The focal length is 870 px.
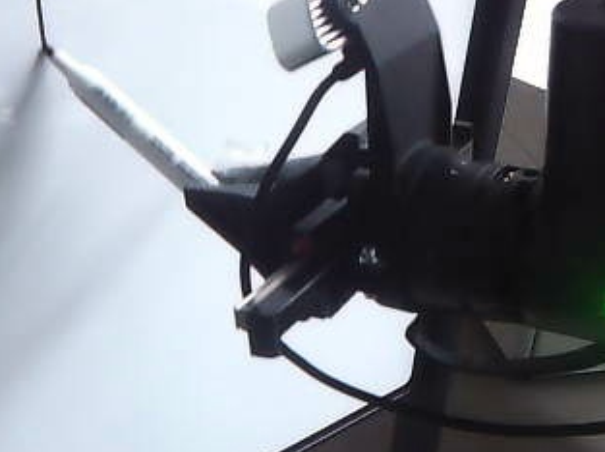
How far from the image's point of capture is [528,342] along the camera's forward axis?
1.030 feet

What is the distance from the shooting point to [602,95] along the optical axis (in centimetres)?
25.2

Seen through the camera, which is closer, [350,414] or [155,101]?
[155,101]

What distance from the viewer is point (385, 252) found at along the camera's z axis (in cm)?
31.8

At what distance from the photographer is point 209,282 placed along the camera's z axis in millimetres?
541

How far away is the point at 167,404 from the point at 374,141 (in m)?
0.306

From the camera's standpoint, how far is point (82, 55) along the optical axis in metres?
0.420

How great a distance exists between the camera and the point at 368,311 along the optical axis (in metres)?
0.674

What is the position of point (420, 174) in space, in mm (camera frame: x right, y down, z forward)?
(42, -18, 318)

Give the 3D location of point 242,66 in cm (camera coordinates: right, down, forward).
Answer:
(-3.3, -8.8, 48.9)

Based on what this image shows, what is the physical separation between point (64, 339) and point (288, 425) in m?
0.236

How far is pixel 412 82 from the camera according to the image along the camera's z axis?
0.318 m

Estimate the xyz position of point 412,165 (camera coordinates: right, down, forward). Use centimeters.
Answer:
(4.0, -2.2, 32.0)

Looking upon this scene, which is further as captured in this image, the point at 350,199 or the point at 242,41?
the point at 242,41

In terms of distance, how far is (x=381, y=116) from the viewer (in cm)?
31.0

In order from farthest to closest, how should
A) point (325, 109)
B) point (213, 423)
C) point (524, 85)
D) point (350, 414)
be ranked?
point (524, 85)
point (350, 414)
point (213, 423)
point (325, 109)

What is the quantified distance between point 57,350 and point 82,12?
0.186 m

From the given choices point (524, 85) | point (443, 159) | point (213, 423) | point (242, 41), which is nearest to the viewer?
point (443, 159)

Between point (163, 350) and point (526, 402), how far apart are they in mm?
1330

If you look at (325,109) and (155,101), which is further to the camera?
(325,109)

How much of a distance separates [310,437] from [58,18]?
40.6 centimetres

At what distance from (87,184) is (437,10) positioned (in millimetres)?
263

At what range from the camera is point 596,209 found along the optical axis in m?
0.267
